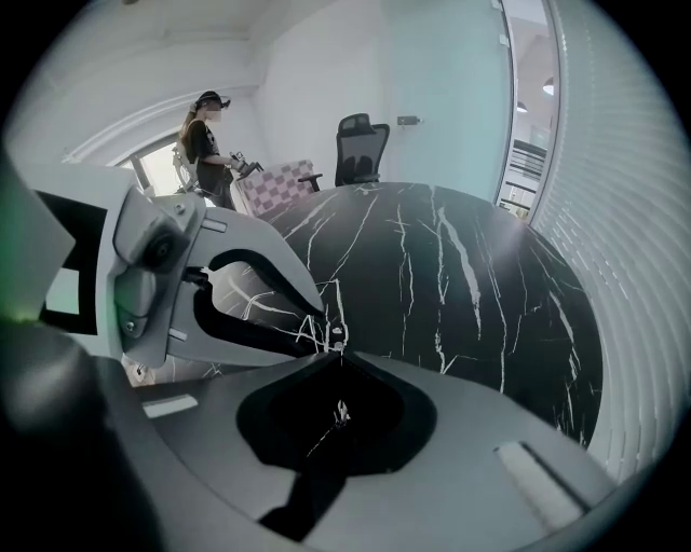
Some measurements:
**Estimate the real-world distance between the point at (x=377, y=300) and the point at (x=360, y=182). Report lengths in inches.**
39.1 inches

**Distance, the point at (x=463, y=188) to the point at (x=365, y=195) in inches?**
52.7 inches

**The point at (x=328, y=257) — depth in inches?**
10.1 inches

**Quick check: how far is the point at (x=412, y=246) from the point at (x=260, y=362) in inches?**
9.8 inches

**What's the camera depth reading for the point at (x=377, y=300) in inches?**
7.3 inches

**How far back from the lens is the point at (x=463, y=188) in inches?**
45.6 inches

